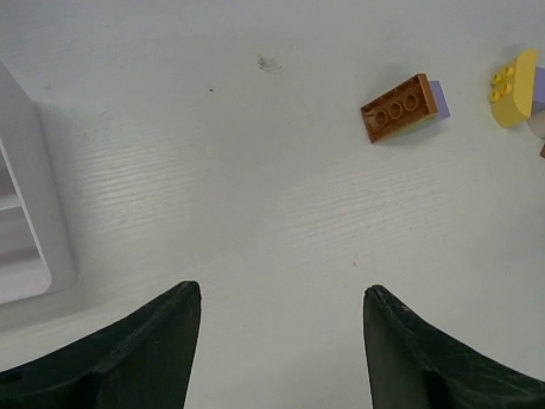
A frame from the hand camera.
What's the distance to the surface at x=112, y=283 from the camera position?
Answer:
13.4in
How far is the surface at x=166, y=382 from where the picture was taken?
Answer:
4.4in
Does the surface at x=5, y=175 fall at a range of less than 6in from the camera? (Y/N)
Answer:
N
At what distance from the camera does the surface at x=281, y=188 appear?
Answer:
14.7in
